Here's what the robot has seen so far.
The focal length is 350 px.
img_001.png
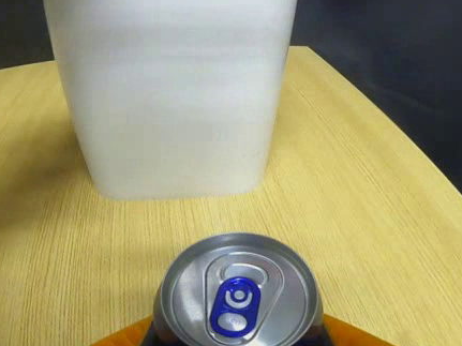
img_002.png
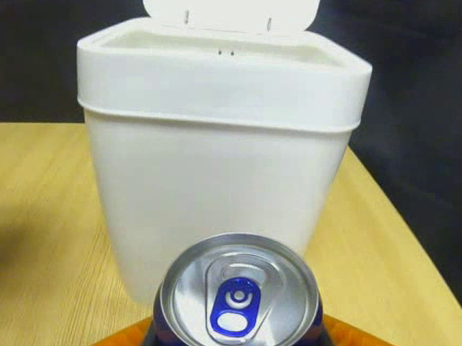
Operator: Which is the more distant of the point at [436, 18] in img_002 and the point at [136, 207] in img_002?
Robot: the point at [436, 18] in img_002
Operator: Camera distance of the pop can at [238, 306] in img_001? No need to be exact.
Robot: about 4in
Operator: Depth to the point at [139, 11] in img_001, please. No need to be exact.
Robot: about 8in
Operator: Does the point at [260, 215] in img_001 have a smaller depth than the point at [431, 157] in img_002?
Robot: yes
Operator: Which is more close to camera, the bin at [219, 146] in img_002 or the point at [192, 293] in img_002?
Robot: the point at [192, 293] in img_002
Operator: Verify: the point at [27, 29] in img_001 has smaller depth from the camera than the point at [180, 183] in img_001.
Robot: no
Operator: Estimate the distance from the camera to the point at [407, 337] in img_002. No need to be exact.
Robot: about 12in
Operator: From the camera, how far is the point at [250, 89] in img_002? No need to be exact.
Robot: about 8in
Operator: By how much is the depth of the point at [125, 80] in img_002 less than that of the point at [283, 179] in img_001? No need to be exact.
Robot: 6in
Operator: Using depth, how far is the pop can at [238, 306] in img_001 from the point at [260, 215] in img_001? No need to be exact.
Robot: about 8in
